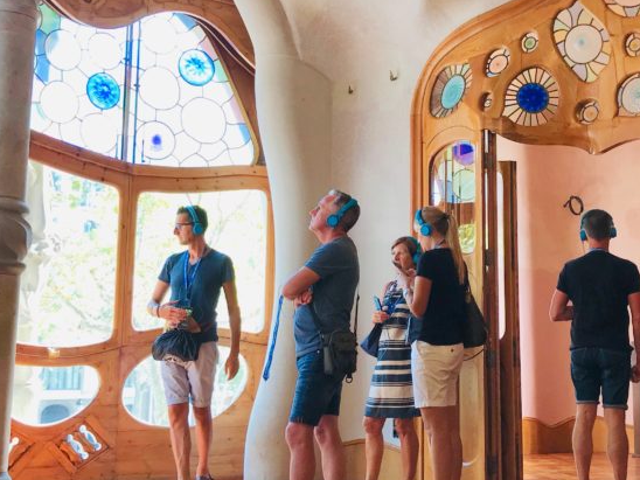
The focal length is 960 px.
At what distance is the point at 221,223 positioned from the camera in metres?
7.09

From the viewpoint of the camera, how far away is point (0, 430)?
4.69 meters

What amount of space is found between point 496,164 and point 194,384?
7.13 ft

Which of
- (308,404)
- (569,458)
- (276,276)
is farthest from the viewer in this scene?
(569,458)

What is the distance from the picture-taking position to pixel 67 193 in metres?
6.48

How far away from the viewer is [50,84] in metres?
6.43

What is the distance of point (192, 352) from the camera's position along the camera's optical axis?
5469 mm

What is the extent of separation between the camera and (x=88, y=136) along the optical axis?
6.60 meters

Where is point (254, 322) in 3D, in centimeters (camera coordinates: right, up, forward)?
(-47, -60, 705)

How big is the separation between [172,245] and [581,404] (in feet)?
10.8

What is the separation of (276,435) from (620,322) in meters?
2.40

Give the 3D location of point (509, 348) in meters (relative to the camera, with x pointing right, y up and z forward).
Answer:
(1.10, -0.63, 5.51)

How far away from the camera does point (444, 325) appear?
4384 millimetres

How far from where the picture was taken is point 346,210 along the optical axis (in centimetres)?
407

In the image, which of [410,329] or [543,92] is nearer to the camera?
[410,329]

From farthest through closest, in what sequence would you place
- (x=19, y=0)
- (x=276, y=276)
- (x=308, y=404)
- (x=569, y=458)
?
1. (x=569, y=458)
2. (x=276, y=276)
3. (x=19, y=0)
4. (x=308, y=404)

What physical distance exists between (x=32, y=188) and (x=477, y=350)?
2992mm

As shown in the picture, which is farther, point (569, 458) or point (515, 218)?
point (569, 458)

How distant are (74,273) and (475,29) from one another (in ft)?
9.92

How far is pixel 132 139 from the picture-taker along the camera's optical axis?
683cm

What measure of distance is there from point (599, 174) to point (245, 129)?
344 cm

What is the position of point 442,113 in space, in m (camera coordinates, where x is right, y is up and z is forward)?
(0.76, 0.79, 5.95)

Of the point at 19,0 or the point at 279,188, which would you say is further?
the point at 279,188
